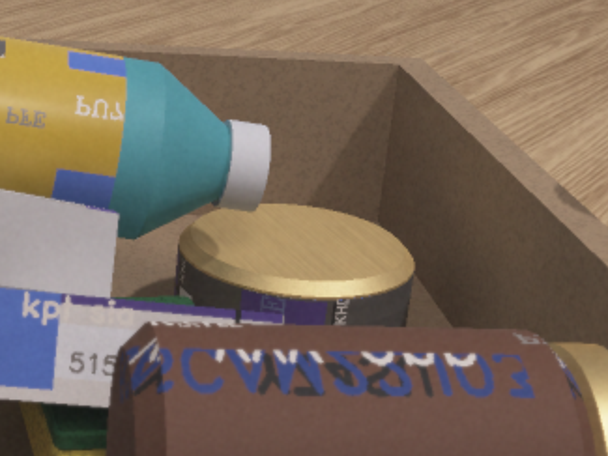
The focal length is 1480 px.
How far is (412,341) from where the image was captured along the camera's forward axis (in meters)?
0.352

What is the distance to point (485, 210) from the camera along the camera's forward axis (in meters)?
0.534

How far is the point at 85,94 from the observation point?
46.3cm

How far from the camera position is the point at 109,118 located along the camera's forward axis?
46.3 cm

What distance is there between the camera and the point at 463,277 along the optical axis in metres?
0.555
